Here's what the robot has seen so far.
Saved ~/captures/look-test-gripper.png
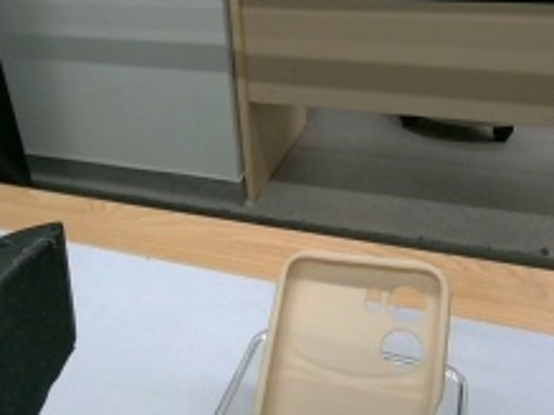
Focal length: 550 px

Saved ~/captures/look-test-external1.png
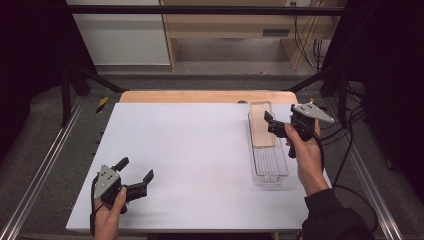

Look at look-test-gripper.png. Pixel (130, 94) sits 1.6 m from the camera.
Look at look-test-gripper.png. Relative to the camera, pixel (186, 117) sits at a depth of 1.6 m.
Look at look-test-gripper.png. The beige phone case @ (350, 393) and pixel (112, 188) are 1.7 m apart.
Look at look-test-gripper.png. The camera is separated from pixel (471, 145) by 2.0 m.
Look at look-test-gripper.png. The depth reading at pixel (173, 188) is 1.8 m.
